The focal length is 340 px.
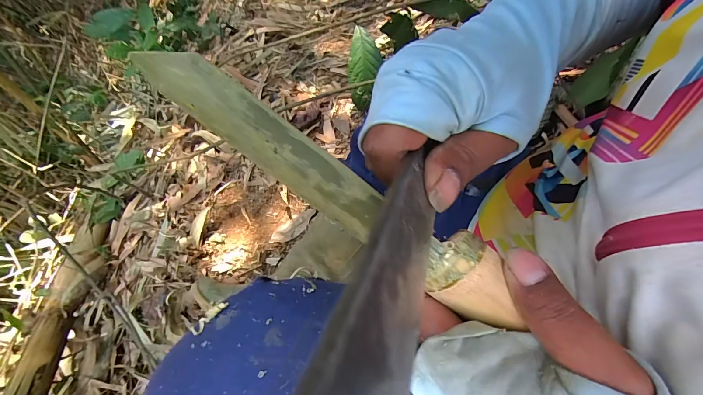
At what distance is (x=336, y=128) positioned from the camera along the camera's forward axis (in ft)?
2.679

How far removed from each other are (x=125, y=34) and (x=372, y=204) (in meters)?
1.222

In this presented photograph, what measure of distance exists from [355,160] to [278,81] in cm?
58.5

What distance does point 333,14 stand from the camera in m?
1.192

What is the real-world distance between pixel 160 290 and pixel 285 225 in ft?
0.888

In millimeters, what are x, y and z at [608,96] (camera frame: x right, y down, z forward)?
(416, -163, 543)

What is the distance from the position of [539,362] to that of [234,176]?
0.855 metres

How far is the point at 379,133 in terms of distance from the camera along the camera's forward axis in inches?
5.84

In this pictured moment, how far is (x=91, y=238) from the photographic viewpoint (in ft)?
3.222

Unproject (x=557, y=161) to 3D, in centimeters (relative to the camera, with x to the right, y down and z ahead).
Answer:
(15.4, -2.7, 25.0)

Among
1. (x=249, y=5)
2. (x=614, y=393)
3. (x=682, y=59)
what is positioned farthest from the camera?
(x=249, y=5)

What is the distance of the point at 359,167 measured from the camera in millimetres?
541

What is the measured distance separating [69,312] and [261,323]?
0.900m

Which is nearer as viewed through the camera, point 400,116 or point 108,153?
point 400,116

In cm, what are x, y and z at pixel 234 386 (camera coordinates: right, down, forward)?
(-5.1, 8.2, 14.6)

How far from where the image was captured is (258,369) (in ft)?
0.489

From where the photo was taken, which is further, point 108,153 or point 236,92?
point 108,153

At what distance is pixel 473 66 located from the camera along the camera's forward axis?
150 millimetres

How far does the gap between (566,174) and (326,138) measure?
24.50 inches

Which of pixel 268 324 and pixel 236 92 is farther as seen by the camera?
pixel 268 324

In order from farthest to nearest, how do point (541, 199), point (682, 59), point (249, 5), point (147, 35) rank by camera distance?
point (249, 5) > point (147, 35) > point (541, 199) > point (682, 59)

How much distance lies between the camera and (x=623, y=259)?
0.155m

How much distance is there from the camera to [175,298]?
65.0 centimetres
